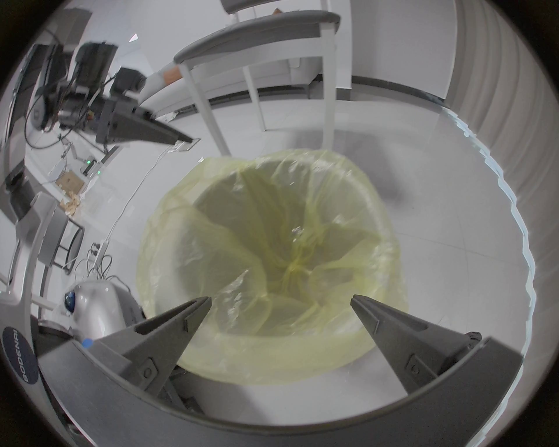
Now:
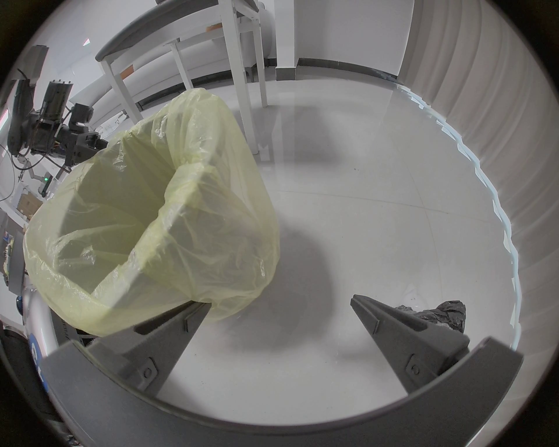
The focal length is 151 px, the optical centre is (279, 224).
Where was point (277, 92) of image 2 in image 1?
[334, 112]
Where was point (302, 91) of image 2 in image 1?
[358, 115]
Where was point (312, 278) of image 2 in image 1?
hidden
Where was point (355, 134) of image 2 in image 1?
[411, 170]
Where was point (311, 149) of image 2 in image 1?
[375, 183]
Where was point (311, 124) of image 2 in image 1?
[373, 155]
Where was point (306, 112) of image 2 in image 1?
[366, 141]
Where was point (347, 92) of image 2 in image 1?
[400, 118]
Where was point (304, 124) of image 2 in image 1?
[366, 155]
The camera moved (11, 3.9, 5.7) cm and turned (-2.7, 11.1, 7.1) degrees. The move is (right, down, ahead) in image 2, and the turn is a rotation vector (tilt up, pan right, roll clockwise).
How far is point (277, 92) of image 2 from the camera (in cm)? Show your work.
Same point in image 1: (334, 112)
Lens distortion: too large to triangulate
Depth: about 69.4 cm
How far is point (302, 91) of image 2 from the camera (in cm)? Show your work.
Same point in image 1: (358, 115)
Lens distortion: too large to triangulate
Depth: about 69.0 cm
